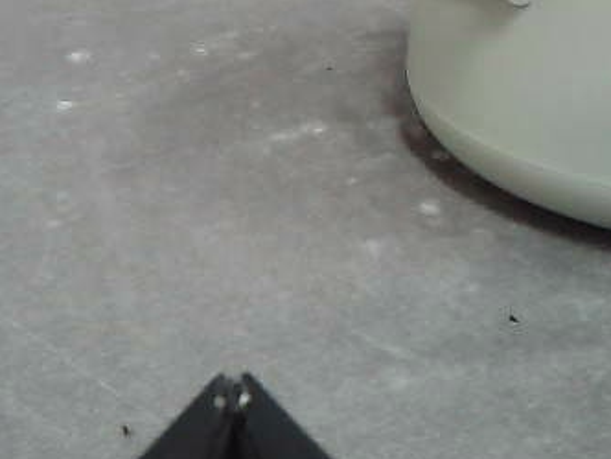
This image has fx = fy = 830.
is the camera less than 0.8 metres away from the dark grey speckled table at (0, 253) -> Yes.
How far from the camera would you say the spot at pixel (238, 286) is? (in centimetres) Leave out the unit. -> 33.6
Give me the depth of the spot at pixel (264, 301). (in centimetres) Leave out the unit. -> 32.8
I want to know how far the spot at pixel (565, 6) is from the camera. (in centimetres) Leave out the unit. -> 29.7
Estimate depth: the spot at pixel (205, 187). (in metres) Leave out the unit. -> 0.398
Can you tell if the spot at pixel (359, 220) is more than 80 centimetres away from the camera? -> No.
